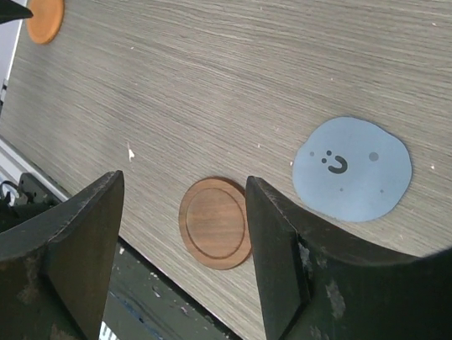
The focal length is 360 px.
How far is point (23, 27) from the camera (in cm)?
59.2
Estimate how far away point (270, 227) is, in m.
0.103
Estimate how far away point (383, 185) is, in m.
0.273
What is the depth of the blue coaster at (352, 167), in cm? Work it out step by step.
Real span ~ 8.3 cm
Edge pixels: (302, 146), (402, 196)
Apparent span = sqrt((402 - 302)**2 + (196 - 146)**2) = 112 px
Distance from the camera = focal length * real span / apparent span = 360 * 8.3 / 112 = 26.7 cm
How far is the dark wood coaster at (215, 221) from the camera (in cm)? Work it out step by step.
Real span ~ 8.9 cm
Edge pixels: (208, 177), (219, 269)
Apparent span = sqrt((219 - 208)**2 + (269 - 177)**2) = 93 px
Distance from the camera = focal length * real span / apparent span = 360 * 8.9 / 93 = 34.5 cm
